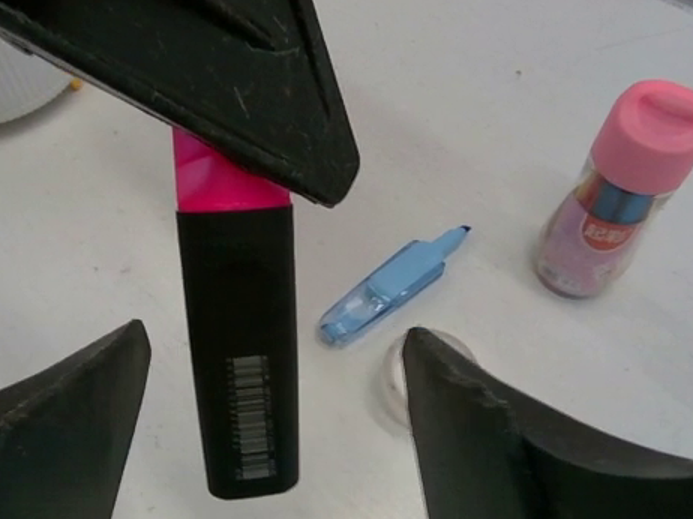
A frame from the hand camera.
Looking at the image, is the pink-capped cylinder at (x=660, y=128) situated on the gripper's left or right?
Right

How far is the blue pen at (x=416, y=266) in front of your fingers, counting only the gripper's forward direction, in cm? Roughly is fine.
14 centimetres

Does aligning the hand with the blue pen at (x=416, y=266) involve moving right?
Yep

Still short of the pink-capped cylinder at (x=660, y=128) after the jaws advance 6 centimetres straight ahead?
Yep

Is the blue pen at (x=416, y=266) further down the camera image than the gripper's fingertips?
Nope

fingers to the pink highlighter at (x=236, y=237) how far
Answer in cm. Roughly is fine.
3 centimetres

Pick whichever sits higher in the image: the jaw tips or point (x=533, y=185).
Point (x=533, y=185)

